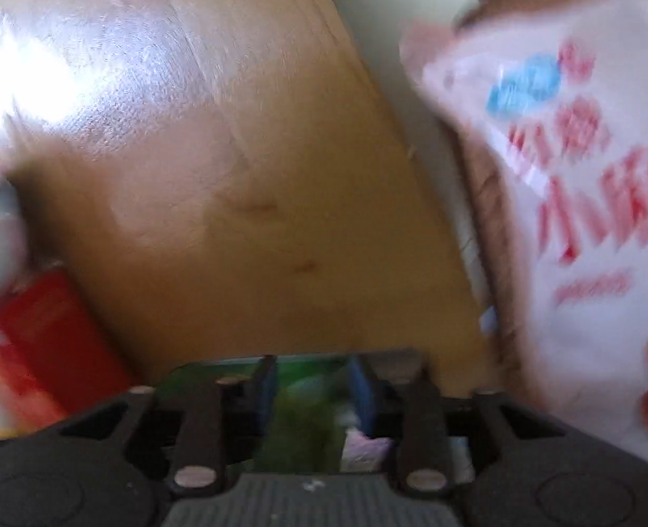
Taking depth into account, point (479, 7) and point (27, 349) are 43.6 centimeters apart.
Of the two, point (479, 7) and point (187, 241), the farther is point (187, 241).
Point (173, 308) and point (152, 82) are 20.0 centimeters apart.
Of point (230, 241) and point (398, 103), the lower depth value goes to point (398, 103).
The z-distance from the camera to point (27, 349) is 28.0 centimeters.
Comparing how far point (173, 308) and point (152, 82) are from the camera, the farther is point (173, 308).
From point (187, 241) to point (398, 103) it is 18.8 centimeters.
